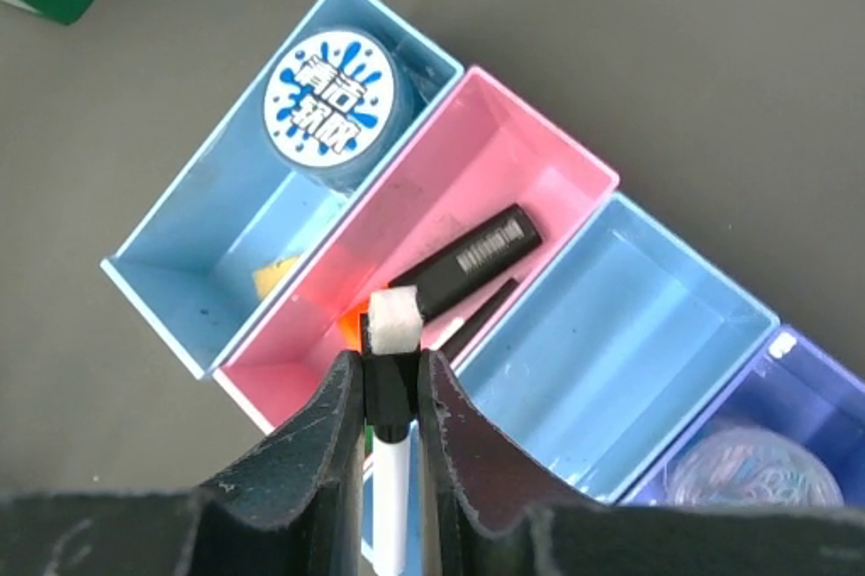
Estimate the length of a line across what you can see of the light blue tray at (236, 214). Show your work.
Actual size ≈ 16.6 cm
Opposite edges: (153, 326), (403, 21)
Size in the image = √((403 - 153)² + (326 - 21)²) = 394 px
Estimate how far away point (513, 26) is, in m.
0.333
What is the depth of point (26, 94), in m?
0.408
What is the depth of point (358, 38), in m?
0.273
